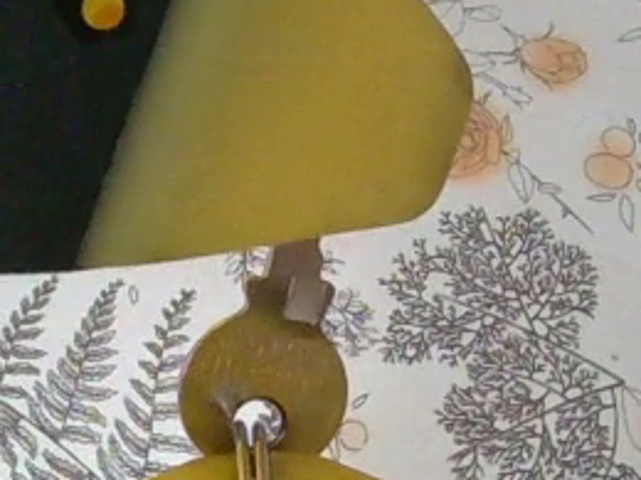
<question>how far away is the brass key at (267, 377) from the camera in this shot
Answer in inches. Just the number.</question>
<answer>3.9</answer>
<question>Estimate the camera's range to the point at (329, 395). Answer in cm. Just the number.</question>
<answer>10.0</answer>
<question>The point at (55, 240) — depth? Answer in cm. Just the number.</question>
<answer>7.1</answer>
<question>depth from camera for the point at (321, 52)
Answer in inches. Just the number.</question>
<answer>3.0</answer>
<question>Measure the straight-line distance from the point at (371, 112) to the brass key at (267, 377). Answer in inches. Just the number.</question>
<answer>1.2</answer>
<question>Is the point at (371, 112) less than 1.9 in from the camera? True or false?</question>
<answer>False.</answer>
